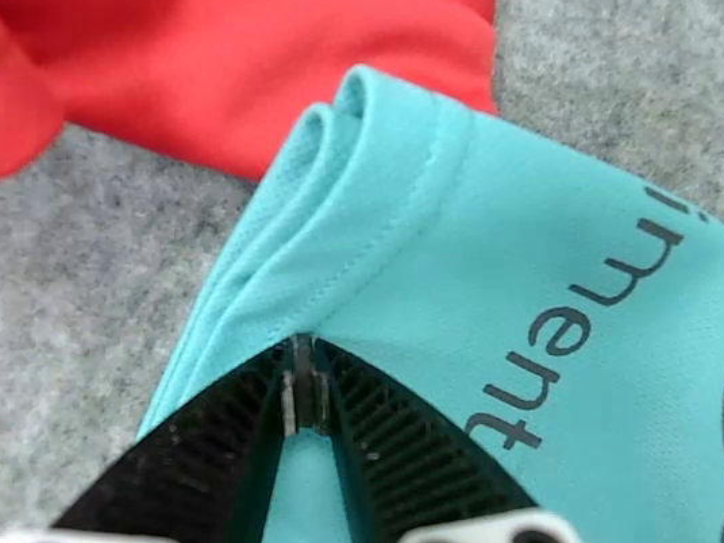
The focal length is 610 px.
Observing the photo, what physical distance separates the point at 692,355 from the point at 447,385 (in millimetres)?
51

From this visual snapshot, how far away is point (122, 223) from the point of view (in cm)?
12.8

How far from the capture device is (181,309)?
0.130 meters

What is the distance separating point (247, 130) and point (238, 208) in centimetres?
2.7

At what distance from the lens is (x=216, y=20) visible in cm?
10.3

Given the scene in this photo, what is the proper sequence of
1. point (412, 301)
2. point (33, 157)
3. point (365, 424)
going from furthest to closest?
point (412, 301) > point (365, 424) > point (33, 157)

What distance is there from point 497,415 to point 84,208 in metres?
0.097

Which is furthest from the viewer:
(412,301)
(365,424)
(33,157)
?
(412,301)

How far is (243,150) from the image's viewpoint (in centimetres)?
10.7

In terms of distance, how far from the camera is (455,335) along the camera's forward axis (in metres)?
0.130

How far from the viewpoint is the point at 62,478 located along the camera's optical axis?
0.130 metres

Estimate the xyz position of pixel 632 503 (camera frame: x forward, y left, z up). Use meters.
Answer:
(0.137, -0.058, -0.050)

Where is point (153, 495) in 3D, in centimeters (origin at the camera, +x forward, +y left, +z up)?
(8.5, 2.9, -3.1)

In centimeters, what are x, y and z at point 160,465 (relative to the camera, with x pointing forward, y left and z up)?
(9.1, 3.0, -2.9)

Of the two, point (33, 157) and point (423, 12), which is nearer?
point (33, 157)

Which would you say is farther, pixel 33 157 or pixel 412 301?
pixel 412 301

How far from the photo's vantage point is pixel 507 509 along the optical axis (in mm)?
86

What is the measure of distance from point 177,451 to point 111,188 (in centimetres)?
6.2

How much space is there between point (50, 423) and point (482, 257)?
0.097 metres

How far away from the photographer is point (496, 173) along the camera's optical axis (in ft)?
0.392

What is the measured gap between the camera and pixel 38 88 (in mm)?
76

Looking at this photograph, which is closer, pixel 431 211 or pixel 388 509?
pixel 388 509

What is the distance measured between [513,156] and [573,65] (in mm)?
33
